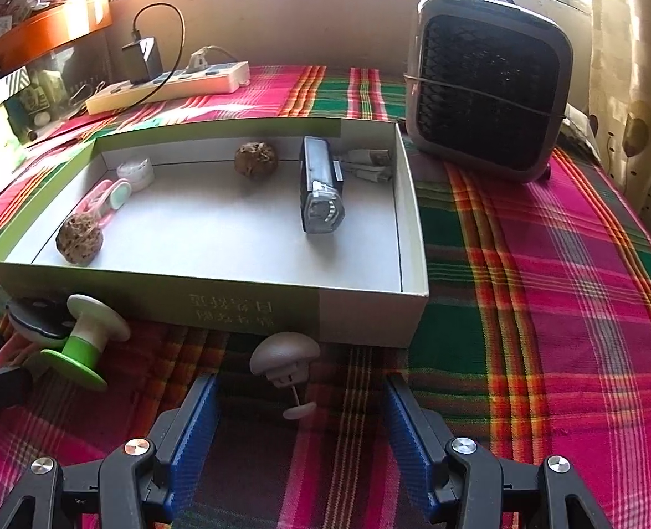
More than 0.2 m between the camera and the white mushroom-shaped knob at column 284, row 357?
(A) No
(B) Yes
A
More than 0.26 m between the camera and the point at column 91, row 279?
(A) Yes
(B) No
B
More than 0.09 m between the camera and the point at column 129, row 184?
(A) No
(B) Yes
B
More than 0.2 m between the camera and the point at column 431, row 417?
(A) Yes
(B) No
B
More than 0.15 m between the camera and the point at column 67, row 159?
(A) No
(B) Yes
B
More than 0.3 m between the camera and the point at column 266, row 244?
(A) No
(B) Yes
A
